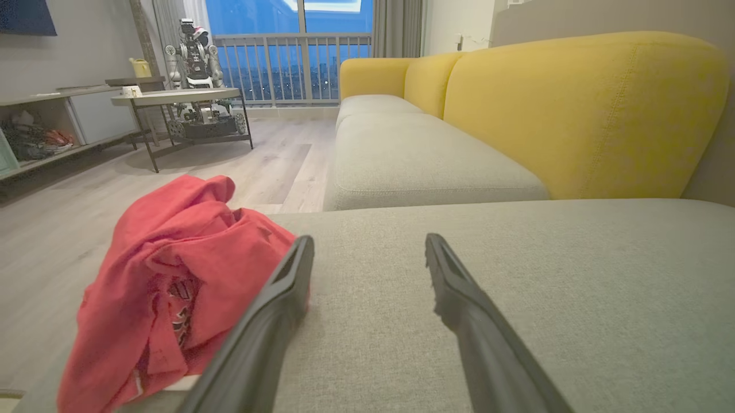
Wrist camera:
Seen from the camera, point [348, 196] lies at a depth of 26 in.
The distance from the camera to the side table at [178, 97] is 63 in.
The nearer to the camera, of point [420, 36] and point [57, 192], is point [57, 192].
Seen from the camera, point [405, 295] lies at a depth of 11 in.
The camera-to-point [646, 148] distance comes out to 22 in.
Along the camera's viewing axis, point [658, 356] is 9 in out.
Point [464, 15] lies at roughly 74 in from the camera.
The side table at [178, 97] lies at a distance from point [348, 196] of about 60 in.
